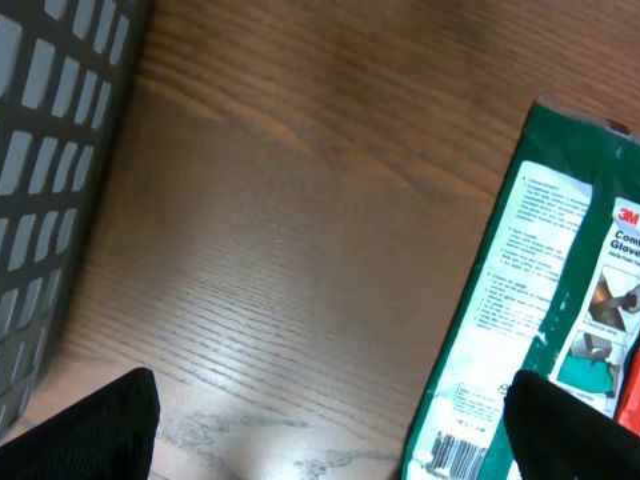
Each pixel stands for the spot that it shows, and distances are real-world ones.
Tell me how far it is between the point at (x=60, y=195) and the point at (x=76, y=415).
18.3 centimetres
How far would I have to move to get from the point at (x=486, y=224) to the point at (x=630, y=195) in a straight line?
9.9 centimetres
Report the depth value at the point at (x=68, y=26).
17.9 centimetres
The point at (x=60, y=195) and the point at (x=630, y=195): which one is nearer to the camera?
the point at (x=60, y=195)
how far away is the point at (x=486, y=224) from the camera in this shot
29.8 centimetres
